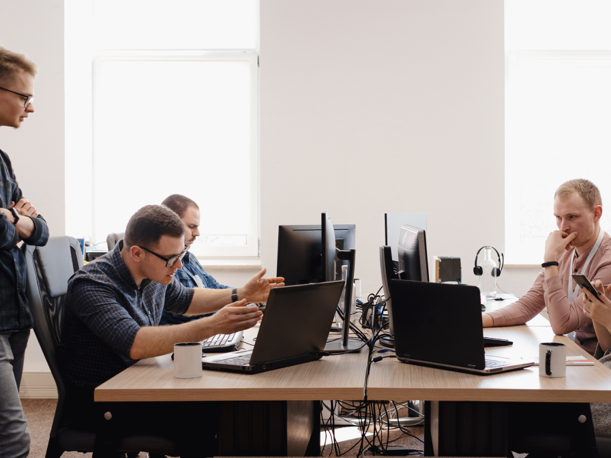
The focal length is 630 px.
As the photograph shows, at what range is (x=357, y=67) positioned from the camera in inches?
157

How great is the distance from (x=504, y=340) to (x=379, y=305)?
539mm

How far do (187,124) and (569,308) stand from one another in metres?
2.91

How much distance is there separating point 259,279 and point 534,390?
3.22ft

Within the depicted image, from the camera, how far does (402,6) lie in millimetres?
3976

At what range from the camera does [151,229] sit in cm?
180

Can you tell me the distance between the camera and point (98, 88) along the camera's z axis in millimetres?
4328

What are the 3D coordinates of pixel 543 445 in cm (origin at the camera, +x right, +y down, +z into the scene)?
(65, 59, 174)

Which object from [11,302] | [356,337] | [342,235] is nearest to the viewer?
[11,302]

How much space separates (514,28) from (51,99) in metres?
3.09

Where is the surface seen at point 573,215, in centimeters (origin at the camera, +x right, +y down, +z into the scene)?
(103, -5, 245)

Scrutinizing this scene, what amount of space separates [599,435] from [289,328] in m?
0.96

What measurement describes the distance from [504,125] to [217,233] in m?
2.02

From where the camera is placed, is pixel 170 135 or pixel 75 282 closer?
pixel 75 282

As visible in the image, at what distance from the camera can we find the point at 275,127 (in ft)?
13.1

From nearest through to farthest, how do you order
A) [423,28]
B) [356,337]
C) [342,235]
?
[356,337]
[342,235]
[423,28]

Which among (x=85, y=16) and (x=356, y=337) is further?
(x=85, y=16)

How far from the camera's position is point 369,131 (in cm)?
402

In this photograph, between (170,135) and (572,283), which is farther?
(170,135)

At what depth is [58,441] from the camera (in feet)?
5.90

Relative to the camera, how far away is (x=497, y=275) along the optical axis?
3.55 metres

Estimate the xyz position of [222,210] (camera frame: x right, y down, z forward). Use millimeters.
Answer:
(-577, -130, 4368)

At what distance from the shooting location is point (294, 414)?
6.00 ft
